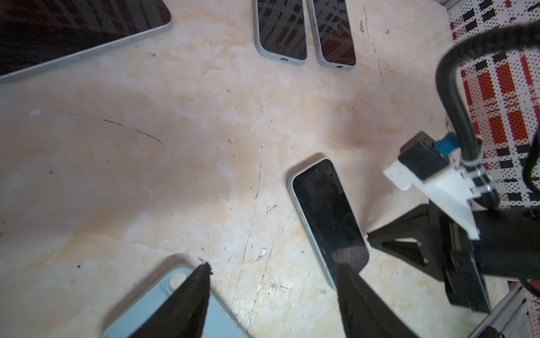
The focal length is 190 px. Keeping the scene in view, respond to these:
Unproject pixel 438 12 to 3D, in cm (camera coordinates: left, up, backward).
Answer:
(-43.1, 37.8, -49.6)

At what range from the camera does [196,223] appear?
0.602 ft

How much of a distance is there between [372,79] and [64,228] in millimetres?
425

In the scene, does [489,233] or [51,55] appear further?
[489,233]

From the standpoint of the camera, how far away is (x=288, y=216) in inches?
8.92

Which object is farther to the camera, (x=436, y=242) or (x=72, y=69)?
(x=436, y=242)

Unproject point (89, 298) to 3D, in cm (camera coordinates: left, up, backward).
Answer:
(14.1, -9.4, -14.4)

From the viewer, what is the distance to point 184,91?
0.640ft

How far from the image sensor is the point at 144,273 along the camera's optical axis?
0.161 m

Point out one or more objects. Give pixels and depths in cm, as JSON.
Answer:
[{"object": "case", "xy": [146, 304], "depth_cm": 15.8}]

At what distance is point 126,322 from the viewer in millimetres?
151

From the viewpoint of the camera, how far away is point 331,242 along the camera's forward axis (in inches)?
9.40

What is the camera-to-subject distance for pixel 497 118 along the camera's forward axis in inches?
19.50

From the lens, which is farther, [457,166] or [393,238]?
[393,238]

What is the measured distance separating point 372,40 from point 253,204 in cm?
35.3

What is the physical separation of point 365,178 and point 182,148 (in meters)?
0.255

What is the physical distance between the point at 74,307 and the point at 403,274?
0.391m

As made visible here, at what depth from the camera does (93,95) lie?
0.533 feet
